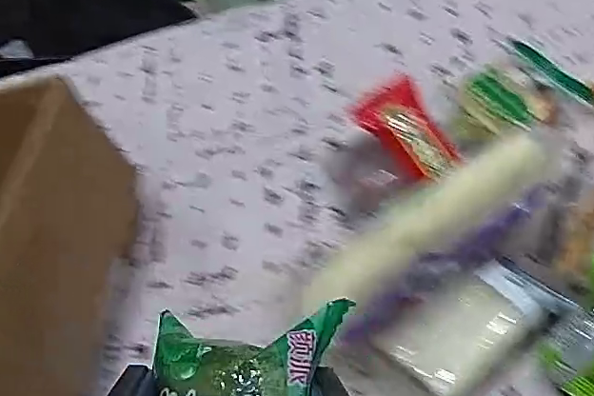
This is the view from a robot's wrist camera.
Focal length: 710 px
How wide does the hand have to open to take the long white roll at [436, 217], in millimeters? Roughly is fine. 25mm
